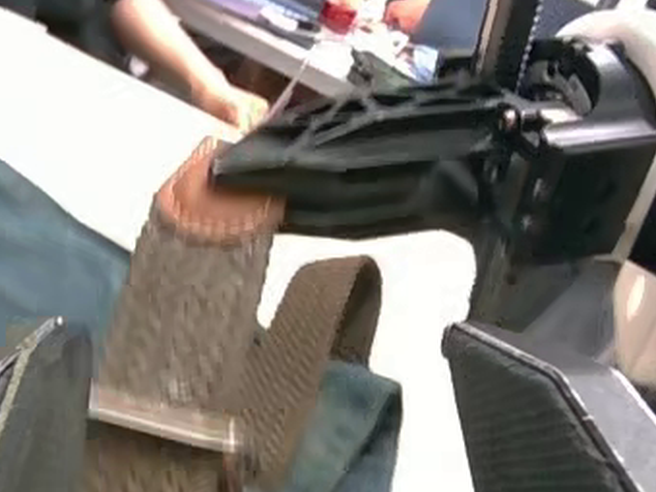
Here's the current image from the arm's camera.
Prompt: Guess how far pixel (159, 427) is from the lens.
Response: Close to 13.0cm.

Prompt: i need the depth for the silver buckle at (167, 417)
Response: It's 13.4cm away.

Prompt: Tell me whether pixel (593, 461) is closer to the camera than pixel (558, 144).
Response: Yep.

Prompt: What's nearer the camera in this picture, pixel (368, 446) or pixel (291, 140)?
Response: Pixel (291, 140).

